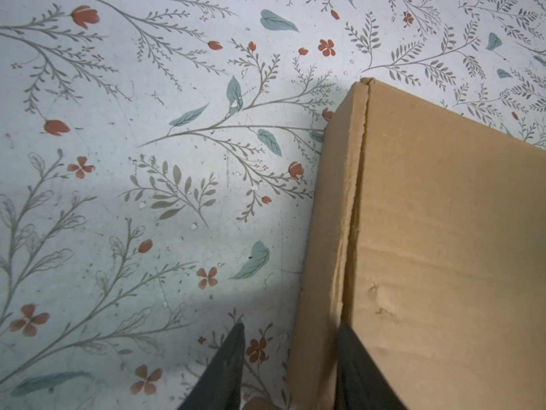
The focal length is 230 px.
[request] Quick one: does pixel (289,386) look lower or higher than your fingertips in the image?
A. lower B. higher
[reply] A
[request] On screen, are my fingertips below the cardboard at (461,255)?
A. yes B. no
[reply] A
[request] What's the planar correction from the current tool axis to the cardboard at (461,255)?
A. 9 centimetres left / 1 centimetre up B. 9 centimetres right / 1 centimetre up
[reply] B
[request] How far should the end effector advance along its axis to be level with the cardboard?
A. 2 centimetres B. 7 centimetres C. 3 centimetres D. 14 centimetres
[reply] C
